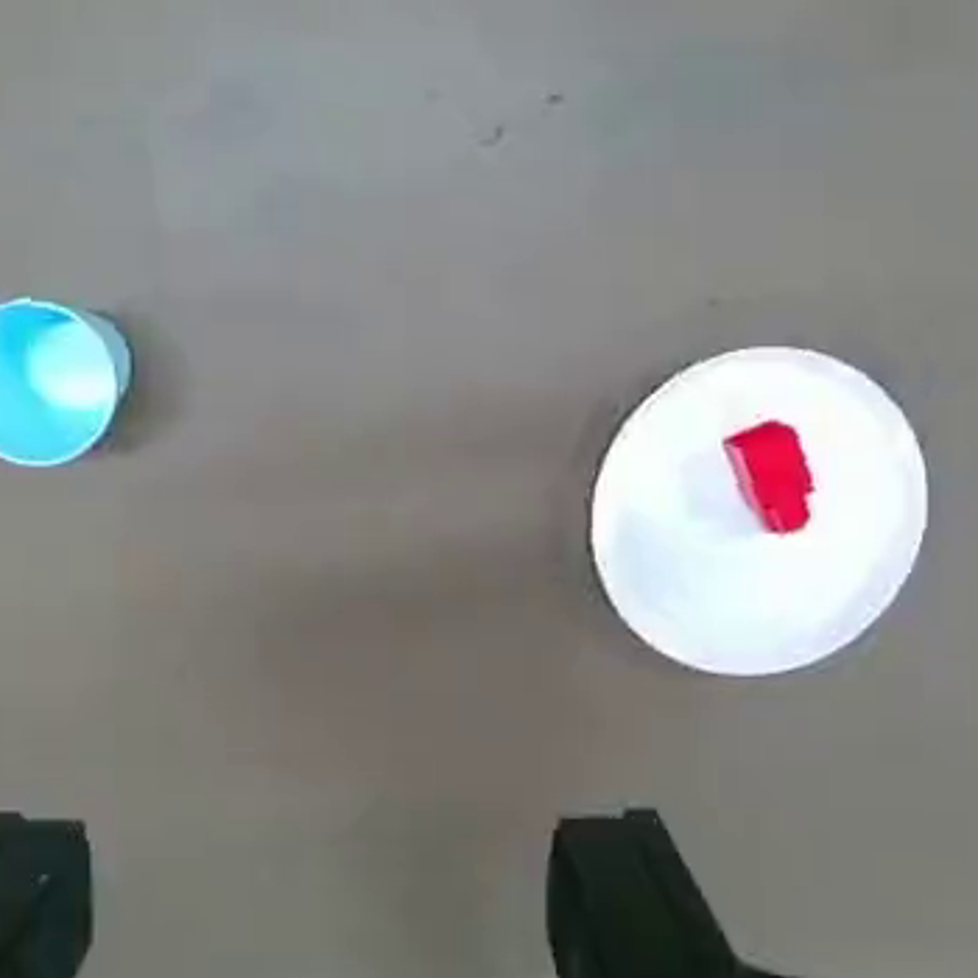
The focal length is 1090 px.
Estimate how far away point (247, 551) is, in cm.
60.3
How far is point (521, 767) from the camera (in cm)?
63.8
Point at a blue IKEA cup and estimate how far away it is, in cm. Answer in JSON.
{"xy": [37, 370], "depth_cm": 55.8}
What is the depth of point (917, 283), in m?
0.578
